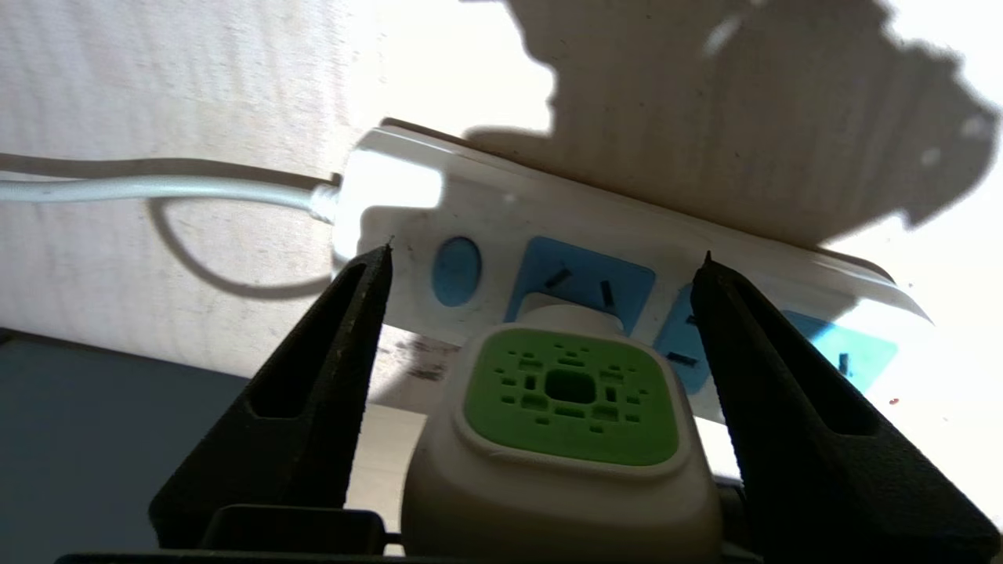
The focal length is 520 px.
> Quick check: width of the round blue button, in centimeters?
1.4 centimetres
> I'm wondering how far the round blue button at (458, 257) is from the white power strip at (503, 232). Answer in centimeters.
1.6 centimetres
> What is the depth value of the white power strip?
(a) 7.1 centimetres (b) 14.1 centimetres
(b) 14.1 centimetres
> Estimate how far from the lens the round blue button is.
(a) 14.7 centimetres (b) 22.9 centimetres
(a) 14.7 centimetres
